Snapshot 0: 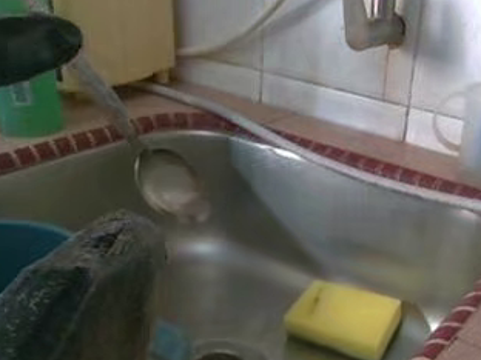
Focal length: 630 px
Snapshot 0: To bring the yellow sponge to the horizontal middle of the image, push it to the left.
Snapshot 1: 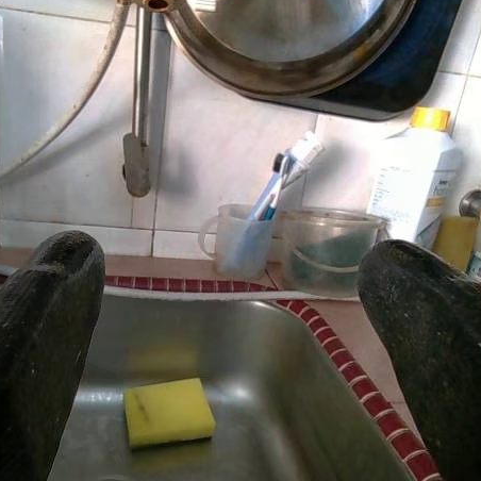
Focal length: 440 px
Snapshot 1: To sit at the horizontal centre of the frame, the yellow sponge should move right.
